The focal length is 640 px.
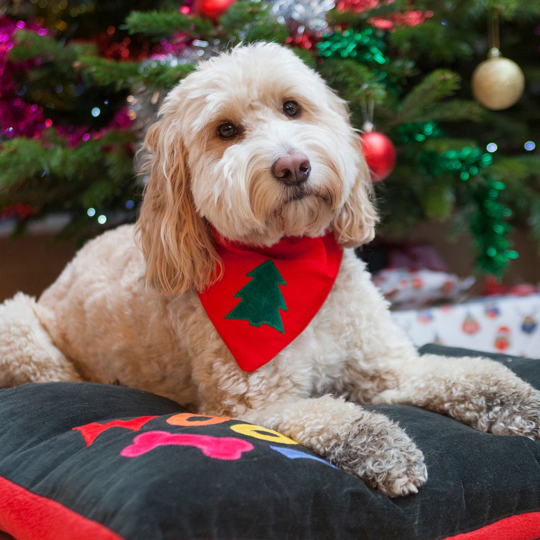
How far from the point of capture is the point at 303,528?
3.68 ft

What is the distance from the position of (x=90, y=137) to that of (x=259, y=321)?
1.39 metres

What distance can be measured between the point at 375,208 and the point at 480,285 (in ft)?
8.61

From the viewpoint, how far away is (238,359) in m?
1.64

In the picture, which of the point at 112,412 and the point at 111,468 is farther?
the point at 112,412

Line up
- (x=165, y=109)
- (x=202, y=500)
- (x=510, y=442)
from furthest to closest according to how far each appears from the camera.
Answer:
(x=165, y=109), (x=510, y=442), (x=202, y=500)

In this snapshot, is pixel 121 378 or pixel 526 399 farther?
pixel 121 378

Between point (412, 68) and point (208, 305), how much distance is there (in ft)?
5.48

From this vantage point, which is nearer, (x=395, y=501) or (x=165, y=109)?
(x=395, y=501)

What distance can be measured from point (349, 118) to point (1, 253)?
2.47 m

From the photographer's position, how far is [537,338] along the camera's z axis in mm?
2733

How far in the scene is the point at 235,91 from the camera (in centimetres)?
161

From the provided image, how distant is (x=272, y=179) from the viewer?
4.87 ft

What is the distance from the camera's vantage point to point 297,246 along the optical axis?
5.63 ft

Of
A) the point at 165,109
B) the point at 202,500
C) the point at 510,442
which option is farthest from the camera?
the point at 165,109

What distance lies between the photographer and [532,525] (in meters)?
1.32

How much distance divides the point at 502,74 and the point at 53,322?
1.99 metres

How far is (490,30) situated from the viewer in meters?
2.95

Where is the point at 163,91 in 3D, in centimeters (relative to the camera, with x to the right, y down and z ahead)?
(-38, -64, 231)

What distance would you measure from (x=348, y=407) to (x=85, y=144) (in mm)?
1541

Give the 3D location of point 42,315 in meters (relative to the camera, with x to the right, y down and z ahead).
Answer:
(-0.77, 0.15, 2.18)

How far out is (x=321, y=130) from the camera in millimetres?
1599

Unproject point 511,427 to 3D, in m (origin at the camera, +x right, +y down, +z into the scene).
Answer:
(0.56, 0.37, 1.49)
